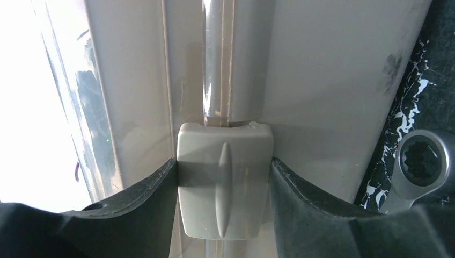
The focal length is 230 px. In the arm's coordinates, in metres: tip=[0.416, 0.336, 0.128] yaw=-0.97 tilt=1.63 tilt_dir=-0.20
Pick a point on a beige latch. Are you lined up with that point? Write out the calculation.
Beige latch: at (225, 183)
Where the gripper would land if it went straight down: (308, 167)
Error right in the picture ≈ -0.010 m
Error up in the picture ≈ -0.013 m
Picture right, in the arm's axes = (cos(yaw), sin(yaw)) = (cos(-0.97), sin(-0.97)) = (0.565, -0.825)
Picture up, in the arm's axes = (-sin(yaw), cos(yaw)) = (0.825, 0.565)
Move = error right × picture right + error up × picture up = -0.010 × (0.565, -0.825) + (-0.013) × (0.825, 0.565) = (-0.016, 0.001) m
Target = tip + move = (0.416, 0.336) + (-0.016, 0.001) = (0.400, 0.337) m
Distance to move = √((-0.016)² + 0.001²) = 0.016 m
Lined up (within 0.02 m)? 0.016 < 0.02, so yes
